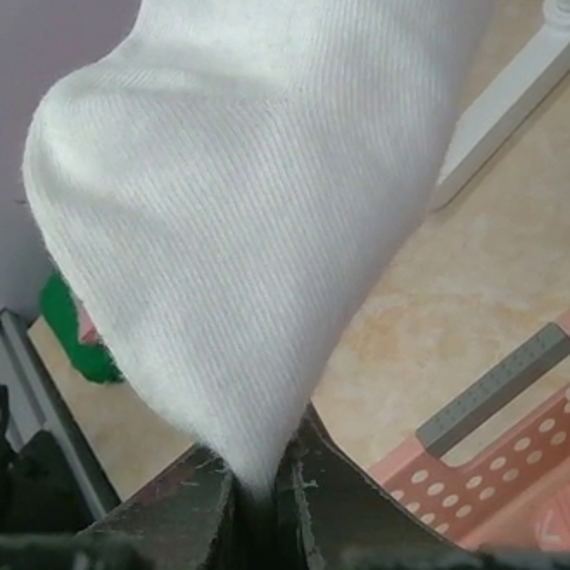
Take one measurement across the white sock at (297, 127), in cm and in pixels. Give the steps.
Real size ≈ 5.7 cm
Edges: (130, 33), (427, 200)
Apparent size = √((427 - 130)² + (200 - 33)²) = 341 px
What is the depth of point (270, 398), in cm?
10.4
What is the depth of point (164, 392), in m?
0.103
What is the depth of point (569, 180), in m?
0.464
